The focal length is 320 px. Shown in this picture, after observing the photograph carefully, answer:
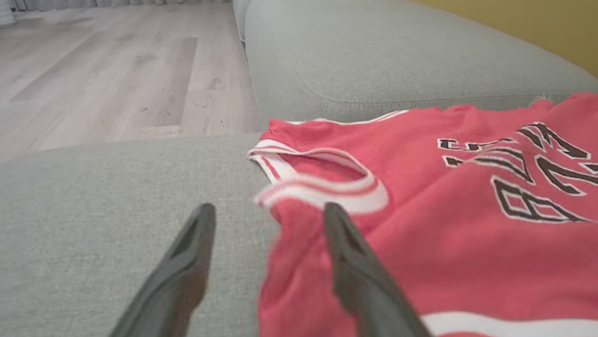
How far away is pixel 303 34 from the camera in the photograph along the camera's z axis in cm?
69.5

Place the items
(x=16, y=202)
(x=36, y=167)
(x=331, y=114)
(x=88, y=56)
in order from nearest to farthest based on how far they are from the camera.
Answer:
1. (x=16, y=202)
2. (x=36, y=167)
3. (x=331, y=114)
4. (x=88, y=56)

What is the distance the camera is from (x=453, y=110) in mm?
347

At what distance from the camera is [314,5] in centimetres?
90.6

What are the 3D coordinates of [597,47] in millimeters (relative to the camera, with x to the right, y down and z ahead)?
(553, -224, 634)

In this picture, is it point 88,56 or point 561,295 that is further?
point 88,56

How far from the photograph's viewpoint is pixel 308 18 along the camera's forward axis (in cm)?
79.0

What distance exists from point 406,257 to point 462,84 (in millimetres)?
431

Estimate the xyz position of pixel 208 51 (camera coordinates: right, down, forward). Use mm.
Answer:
(-500, -649, 1773)

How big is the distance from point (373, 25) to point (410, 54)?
0.17 m

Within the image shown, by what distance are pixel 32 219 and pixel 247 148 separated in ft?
0.54

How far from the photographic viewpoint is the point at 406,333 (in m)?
0.06

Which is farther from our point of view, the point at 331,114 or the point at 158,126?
the point at 158,126

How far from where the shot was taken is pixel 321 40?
636 mm

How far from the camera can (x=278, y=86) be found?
2.040 feet

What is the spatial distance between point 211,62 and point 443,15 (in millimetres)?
1119

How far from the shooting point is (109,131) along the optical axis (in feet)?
3.29

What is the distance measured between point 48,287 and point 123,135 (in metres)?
0.96

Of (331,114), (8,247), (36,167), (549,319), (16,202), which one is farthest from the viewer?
(331,114)

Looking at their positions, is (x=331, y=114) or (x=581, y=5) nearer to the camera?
(x=331, y=114)

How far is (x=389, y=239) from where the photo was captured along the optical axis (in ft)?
0.52

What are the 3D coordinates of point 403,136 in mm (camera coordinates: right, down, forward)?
(89, -27, 288)

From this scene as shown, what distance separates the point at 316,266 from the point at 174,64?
1.65 m
